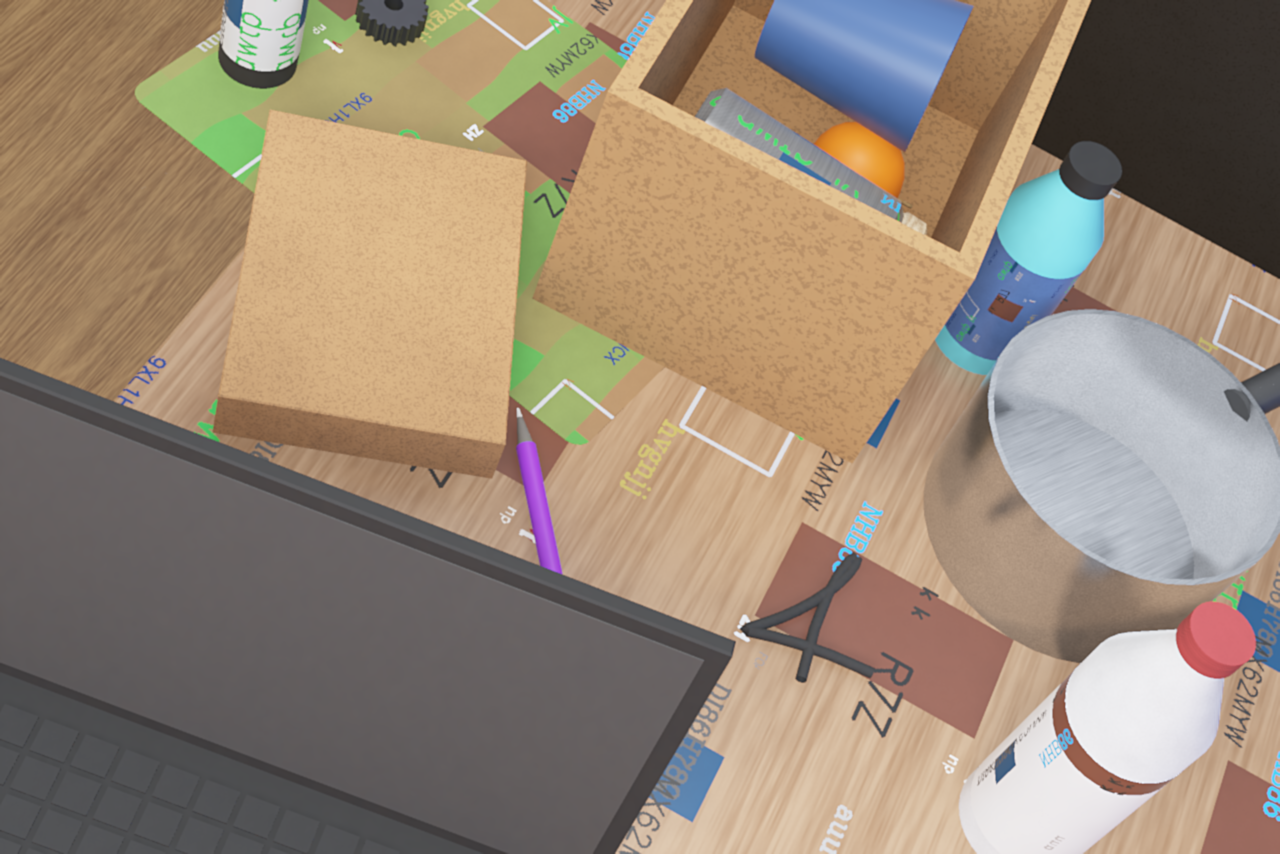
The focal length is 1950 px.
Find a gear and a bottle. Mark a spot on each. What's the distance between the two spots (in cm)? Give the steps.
Gear: at (392, 20), depth ≈ 115.1 cm
Bottle: at (1032, 256), depth ≈ 105.7 cm
Gap across the image ≈ 38.8 cm
Depth gap = 115.1 - 105.7 = 9.4 cm
Straight-line distance = √(gap across the image² + depth gap²) = √(38.8² + 9.4²) = 39.9 cm
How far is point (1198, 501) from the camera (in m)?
1.103
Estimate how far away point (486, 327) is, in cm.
102.0
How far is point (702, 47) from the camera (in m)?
1.189
